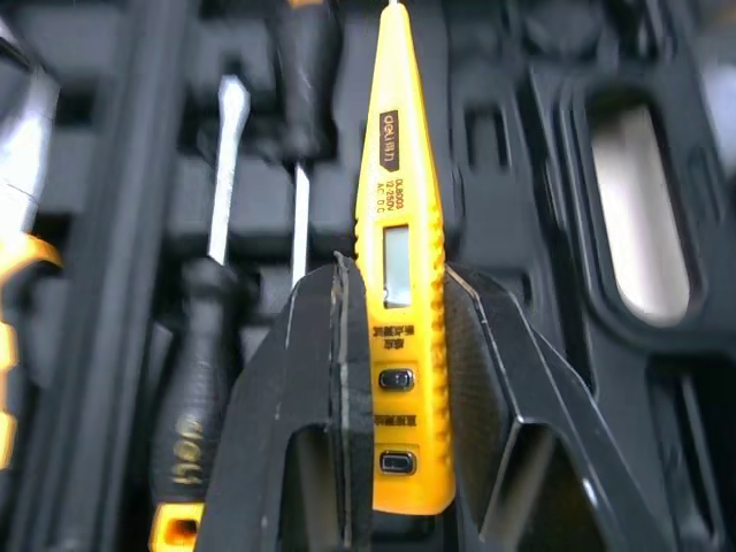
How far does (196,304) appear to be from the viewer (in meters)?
0.13

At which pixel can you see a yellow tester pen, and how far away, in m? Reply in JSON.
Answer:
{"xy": [397, 277], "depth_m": 0.090}

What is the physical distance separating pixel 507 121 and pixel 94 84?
0.471ft

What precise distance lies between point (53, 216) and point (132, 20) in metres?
0.08

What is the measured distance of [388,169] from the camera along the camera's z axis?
98mm

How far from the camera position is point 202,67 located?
154mm

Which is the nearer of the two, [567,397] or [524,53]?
[567,397]

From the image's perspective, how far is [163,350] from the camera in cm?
12.6

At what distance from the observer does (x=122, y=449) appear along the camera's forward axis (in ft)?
0.39

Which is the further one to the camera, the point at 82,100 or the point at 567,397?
the point at 82,100

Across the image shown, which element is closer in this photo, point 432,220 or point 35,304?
point 432,220

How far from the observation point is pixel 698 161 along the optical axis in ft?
0.46

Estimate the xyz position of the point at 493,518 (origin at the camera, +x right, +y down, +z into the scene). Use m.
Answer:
(0.018, 0.035, 0.065)

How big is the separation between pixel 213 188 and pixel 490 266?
9.0 cm

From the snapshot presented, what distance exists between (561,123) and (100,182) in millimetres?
147

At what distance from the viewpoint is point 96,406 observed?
0.12m

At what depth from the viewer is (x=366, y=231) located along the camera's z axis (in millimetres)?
95

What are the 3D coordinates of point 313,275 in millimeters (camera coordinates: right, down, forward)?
(-10, 0, 84)
